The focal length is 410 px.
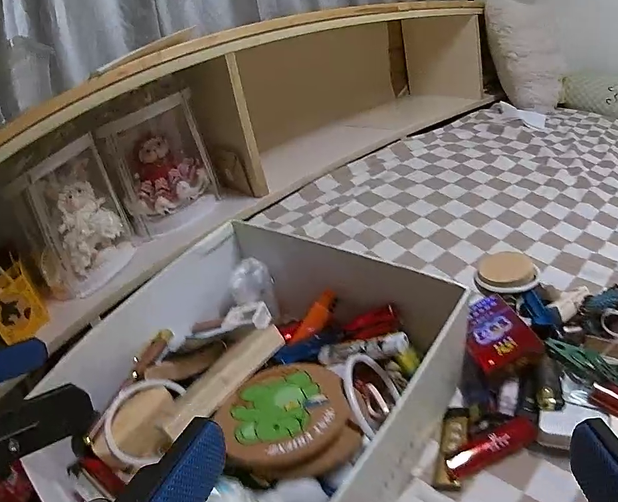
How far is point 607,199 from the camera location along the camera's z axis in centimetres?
55.5

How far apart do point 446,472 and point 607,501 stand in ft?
0.78

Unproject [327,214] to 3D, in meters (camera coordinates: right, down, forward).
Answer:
(0.027, -0.056, 0.633)

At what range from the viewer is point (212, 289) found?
43.1cm

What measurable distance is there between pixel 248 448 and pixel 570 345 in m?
0.28

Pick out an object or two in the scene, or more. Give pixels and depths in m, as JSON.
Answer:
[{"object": "white box", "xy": [396, 445], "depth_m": 0.224}]

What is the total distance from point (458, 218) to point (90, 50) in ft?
2.50

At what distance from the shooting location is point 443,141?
0.82 metres

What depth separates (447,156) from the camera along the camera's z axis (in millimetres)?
755

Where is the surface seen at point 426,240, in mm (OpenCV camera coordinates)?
(160, -16, 547)

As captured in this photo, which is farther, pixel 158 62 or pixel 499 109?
pixel 499 109

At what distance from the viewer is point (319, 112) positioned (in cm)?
99.9

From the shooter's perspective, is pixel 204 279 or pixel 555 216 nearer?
pixel 204 279

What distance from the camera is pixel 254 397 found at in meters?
0.28

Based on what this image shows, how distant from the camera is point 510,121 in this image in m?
0.87

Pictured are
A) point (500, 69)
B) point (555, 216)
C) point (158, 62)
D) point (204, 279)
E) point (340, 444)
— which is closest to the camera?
point (340, 444)

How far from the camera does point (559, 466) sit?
0.815 ft

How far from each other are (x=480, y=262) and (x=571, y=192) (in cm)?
26.8
